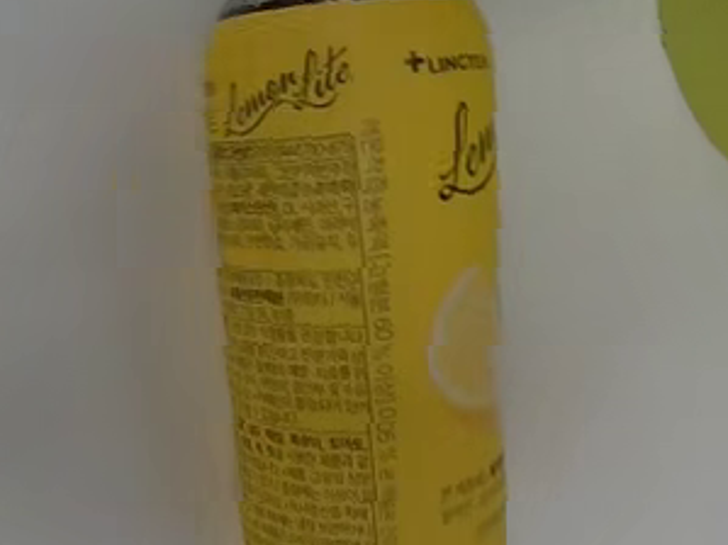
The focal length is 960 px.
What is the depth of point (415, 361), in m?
0.194
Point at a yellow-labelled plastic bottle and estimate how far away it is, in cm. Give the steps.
Location: (354, 147)
Endpoints: (223, 262), (496, 249)
Size in pixels = sqrt((496 - 223)**2 + (262 - 249)**2) = 273 px
Real size ~ 5.7 cm
Distance from the camera = focal length * real size / size in pixels = 960 * 5.7 / 273 = 20.0 cm
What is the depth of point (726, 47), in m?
0.280
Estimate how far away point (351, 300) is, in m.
0.191
